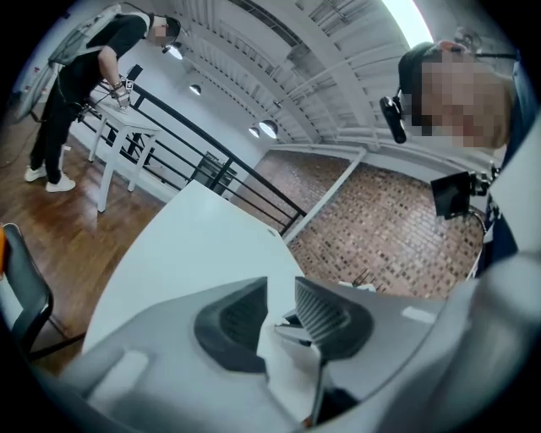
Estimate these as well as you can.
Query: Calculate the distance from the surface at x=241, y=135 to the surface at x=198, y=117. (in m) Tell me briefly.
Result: It's about 1.76 m.
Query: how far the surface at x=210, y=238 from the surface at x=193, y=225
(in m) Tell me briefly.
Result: 0.06 m or so.
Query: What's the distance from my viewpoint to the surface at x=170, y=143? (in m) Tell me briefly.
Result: About 3.34 m.
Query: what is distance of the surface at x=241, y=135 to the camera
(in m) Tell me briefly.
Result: About 4.44 m.
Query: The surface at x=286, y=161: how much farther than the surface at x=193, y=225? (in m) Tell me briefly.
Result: It's 3.28 m deeper.
